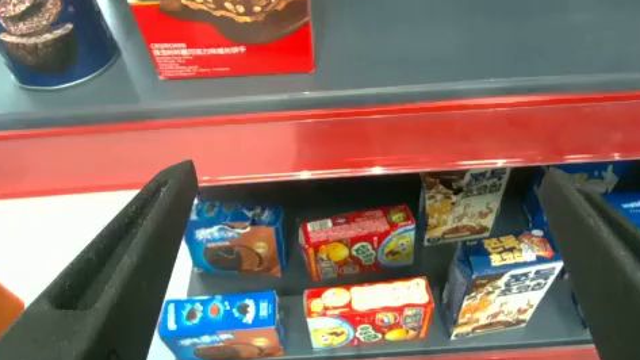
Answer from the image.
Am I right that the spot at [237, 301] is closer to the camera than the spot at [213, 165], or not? No
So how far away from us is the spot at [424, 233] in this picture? 56.5 centimetres
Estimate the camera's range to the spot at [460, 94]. 22.3 centimetres
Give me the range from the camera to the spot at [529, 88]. 22.4 centimetres
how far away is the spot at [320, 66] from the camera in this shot 23.6 centimetres
